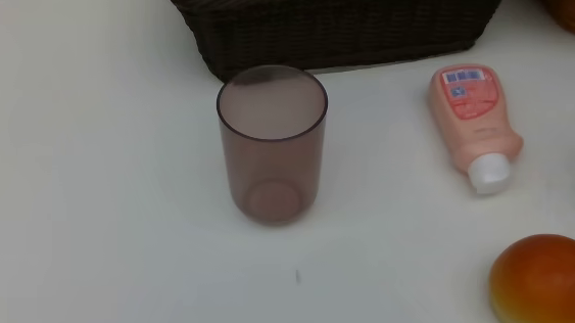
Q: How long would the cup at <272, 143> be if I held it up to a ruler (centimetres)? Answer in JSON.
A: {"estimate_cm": 10.8}
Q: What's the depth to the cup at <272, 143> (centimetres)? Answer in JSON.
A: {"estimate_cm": 35.7}
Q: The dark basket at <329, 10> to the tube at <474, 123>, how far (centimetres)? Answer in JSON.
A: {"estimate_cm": 13.5}
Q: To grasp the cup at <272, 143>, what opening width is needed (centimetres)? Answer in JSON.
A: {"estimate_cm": 6.2}
